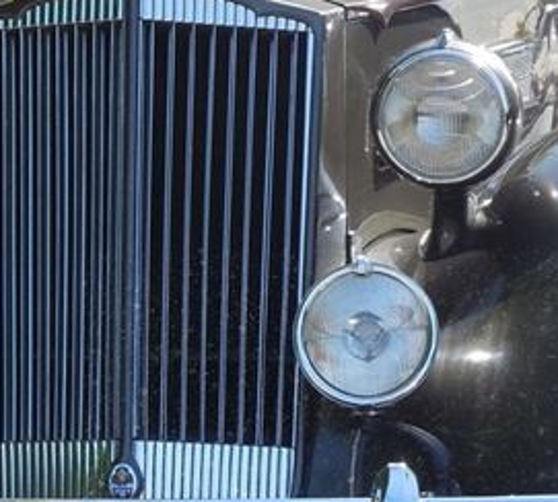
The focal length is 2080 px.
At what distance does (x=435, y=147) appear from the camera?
11.5ft

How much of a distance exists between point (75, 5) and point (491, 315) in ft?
2.82

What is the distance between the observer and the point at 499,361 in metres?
3.42

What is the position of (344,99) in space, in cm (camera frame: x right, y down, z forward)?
(11, -26, 352)

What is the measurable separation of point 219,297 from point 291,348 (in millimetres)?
145

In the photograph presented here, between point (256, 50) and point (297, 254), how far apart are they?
34 cm

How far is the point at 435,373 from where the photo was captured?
3.45 meters

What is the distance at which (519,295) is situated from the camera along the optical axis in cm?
347

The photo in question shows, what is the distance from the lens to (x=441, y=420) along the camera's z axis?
3.42 metres

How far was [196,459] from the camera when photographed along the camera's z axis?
343cm

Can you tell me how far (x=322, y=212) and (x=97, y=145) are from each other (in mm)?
387

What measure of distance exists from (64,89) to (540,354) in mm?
892

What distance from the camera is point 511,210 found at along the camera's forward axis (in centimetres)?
361

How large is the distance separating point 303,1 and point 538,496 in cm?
92

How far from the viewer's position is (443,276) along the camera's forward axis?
3.60 metres

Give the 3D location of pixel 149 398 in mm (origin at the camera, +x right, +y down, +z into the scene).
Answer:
(-214, 243, 3431)

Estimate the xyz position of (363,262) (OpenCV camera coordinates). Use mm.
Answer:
(134, 18, 3333)

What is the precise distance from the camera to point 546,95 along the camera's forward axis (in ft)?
15.2
